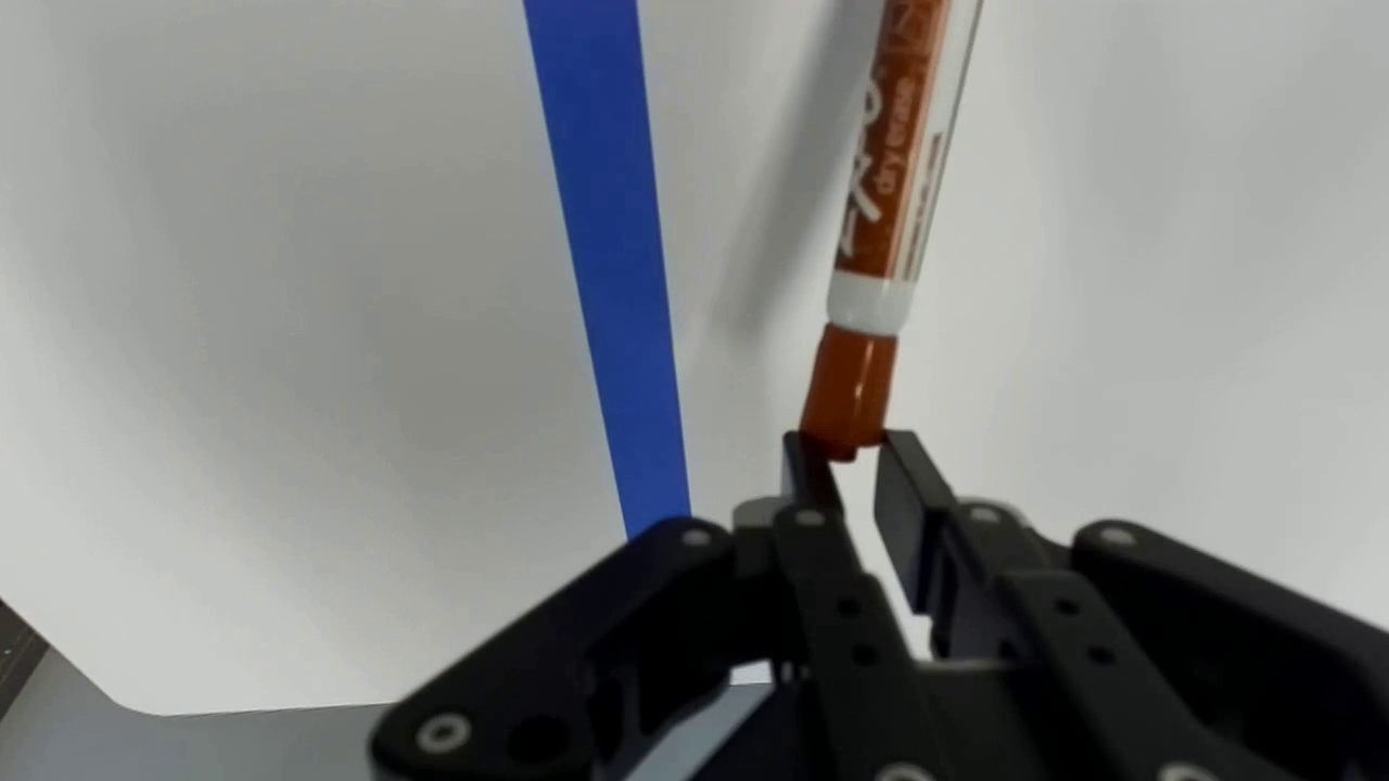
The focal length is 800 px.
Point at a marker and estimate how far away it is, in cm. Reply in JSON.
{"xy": [865, 307], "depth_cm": 15.4}
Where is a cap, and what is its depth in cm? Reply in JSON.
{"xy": [855, 356], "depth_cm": 15.6}
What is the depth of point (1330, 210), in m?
0.207
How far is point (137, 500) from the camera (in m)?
0.272
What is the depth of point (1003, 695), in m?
0.091
